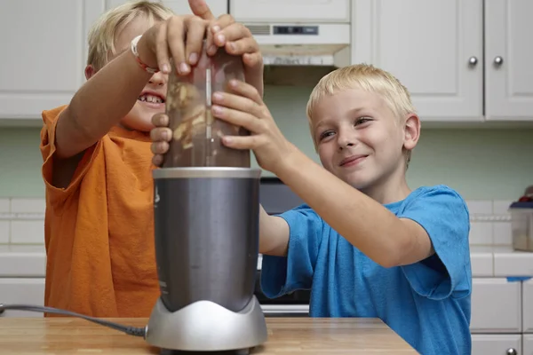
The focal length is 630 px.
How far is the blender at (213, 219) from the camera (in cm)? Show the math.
Edge pixels: (219, 48), (208, 351)
Physical size ~ 27.6 cm
Size in pixels = sqrt((219 - 208)**2 + (351 - 48)**2) = 303 px
Depth = focal length * physical size / size in pixels = 630 * 27.6 / 303 = 57.4 cm
